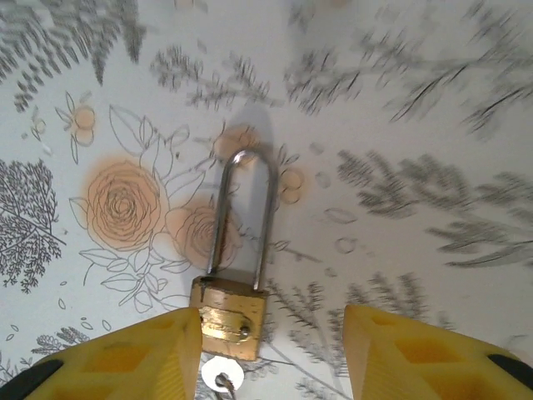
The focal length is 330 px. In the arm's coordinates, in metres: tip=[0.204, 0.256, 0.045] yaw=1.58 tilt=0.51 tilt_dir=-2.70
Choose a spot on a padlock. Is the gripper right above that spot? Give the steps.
Padlock: at (229, 314)
Going straight down, the gripper lands at: (291, 293)
Offset right in the image: about -0.022 m
Offset up in the image: about -0.007 m
Image right, in the arm's axes = (cos(yaw), sin(yaw)) = (cos(1.58), sin(1.58)) = (-0.009, 1.000)
Image up, in the arm's axes = (-sin(yaw), cos(yaw)) = (-1.000, -0.009)
Move = offset right * image right + offset up * image up = -0.022 * (-0.009, 1.000) + (-0.007) * (-1.000, -0.009) = (0.007, -0.022) m
Goal = tip + move = (0.204, 0.256) + (0.007, -0.022) = (0.211, 0.234) m
Distance to move = sqrt(0.007^2 + (-0.022)^2) = 0.023 m
Lined up (within 0.02 m)? 0.023 >= 0.02, so no
